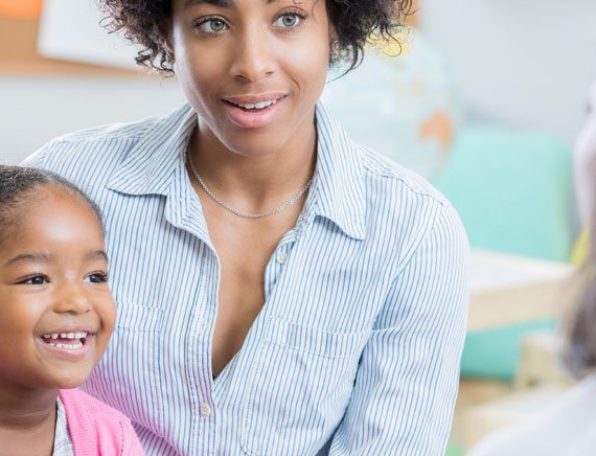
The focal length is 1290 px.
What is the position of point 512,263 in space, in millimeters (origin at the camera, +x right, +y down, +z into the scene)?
(439, 71, 2643)

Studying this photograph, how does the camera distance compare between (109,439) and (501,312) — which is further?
(501,312)

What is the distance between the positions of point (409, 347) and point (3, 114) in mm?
2329

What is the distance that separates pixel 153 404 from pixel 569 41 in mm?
2597

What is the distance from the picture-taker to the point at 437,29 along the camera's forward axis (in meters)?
3.84

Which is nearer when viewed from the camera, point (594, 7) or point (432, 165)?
point (432, 165)

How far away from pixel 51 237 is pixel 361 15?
1.56 ft

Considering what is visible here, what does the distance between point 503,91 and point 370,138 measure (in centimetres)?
129

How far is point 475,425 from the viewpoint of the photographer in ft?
8.05

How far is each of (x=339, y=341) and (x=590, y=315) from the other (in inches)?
25.6

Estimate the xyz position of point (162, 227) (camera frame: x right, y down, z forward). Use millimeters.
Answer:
(-149, -1, 1422)

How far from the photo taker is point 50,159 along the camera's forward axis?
56.5 inches

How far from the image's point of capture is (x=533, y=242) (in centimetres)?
333

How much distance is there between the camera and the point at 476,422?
2.45 meters

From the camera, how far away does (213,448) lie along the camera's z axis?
1.38m

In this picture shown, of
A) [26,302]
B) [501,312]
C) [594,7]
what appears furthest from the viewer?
[594,7]

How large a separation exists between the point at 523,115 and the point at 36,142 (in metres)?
1.41

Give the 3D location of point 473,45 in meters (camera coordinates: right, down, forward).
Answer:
(0.52, -0.54, 3.82)

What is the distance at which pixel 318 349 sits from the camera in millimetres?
1384

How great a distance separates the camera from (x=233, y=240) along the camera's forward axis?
4.71ft

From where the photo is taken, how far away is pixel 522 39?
3.76 metres

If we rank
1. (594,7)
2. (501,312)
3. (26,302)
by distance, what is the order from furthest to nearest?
(594,7) > (501,312) > (26,302)
